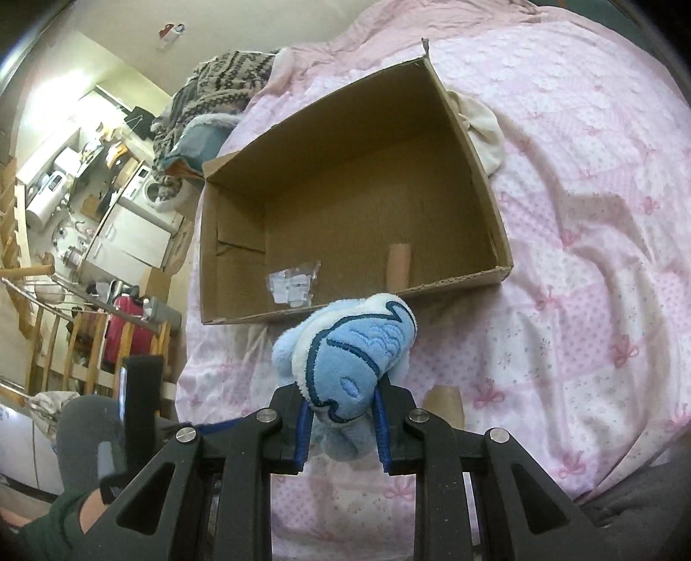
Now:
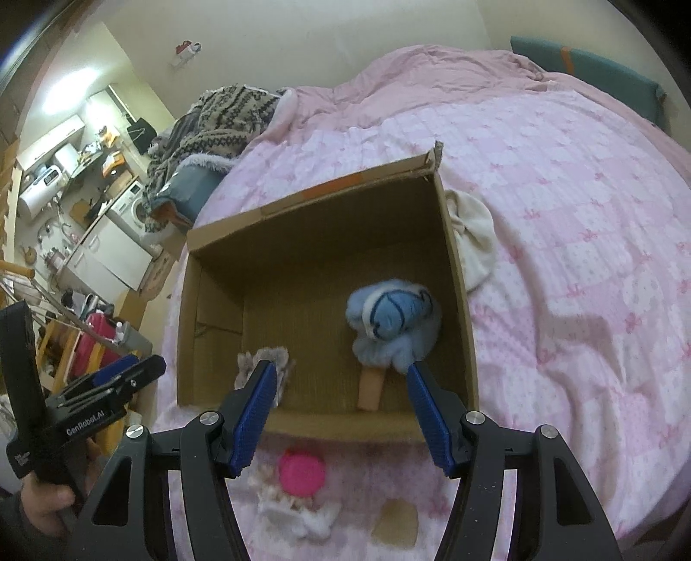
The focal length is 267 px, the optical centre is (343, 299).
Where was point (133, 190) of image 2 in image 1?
[141, 174]
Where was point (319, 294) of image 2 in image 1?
[336, 197]
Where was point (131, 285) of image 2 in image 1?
[154, 264]
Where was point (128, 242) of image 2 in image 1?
[145, 224]
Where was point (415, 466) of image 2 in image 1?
[453, 349]
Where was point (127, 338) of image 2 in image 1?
[155, 312]
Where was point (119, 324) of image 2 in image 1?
[146, 301]
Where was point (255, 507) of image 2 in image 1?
hidden
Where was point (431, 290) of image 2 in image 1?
[446, 178]
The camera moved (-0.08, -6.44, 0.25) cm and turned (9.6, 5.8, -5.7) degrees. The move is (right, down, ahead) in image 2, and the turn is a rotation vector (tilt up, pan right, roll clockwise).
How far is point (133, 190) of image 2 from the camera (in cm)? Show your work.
Same point in image 1: (141, 174)
Lens distortion: too large to triangulate
Estimated depth: about 208.6 cm
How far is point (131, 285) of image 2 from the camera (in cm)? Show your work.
Same point in image 1: (154, 264)
Lens distortion: too large to triangulate
Estimated depth: about 202.0 cm
